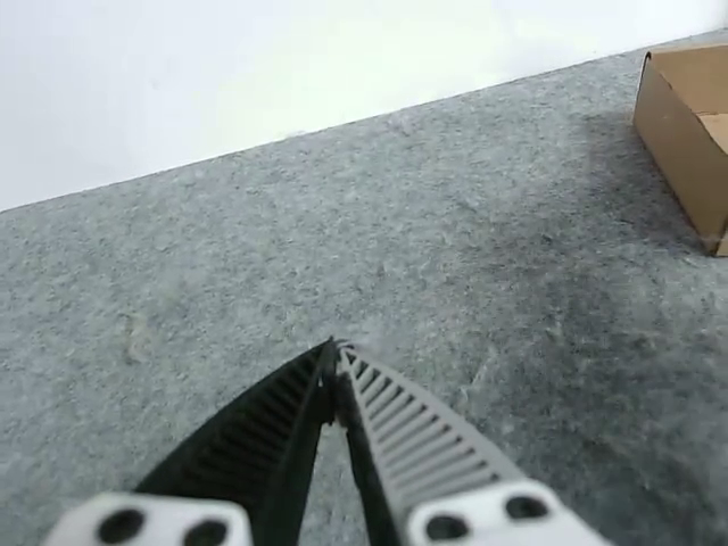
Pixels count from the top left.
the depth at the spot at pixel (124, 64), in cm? Maybe 38.2 cm.
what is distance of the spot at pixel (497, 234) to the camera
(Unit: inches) The spot at pixel (497, 234) sits about 11.9 in away.
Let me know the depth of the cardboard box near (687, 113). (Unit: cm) 28.1 cm from the camera.
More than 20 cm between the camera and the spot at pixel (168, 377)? yes
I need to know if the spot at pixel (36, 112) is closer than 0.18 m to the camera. no
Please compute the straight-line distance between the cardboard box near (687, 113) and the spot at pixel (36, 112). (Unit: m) They're about 0.439 m apart.
